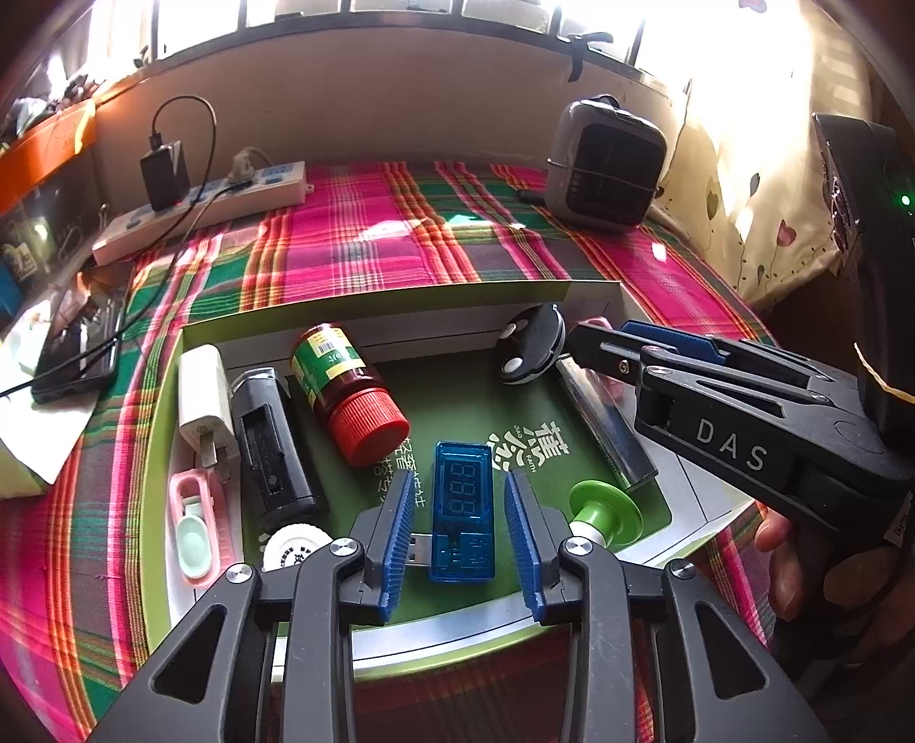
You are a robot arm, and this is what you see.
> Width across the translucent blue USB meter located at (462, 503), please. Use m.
0.021
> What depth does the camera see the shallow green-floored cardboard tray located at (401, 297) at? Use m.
0.159
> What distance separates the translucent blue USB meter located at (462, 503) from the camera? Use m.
0.120
